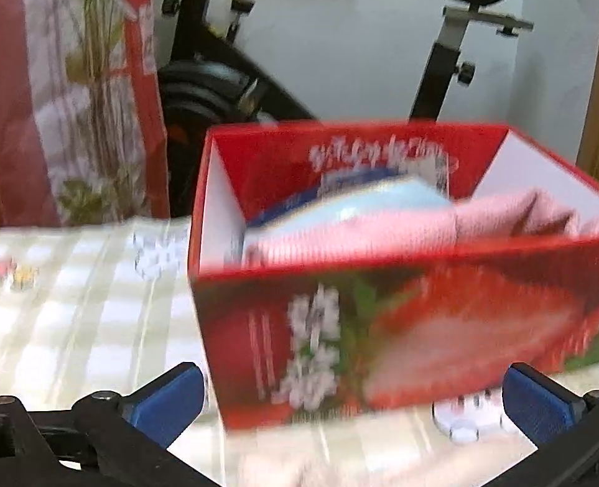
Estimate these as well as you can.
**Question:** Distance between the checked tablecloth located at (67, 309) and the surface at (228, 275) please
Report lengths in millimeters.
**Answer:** About 258 mm

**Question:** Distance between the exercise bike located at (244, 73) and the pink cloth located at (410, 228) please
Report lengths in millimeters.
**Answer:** About 887 mm

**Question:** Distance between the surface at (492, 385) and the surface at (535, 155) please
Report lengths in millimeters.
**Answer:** About 229 mm

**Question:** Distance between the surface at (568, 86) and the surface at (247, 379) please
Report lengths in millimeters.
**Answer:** About 982 mm

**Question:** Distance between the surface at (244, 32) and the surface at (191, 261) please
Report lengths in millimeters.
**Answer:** About 1197 mm

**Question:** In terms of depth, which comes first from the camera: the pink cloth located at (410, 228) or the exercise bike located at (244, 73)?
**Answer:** The pink cloth

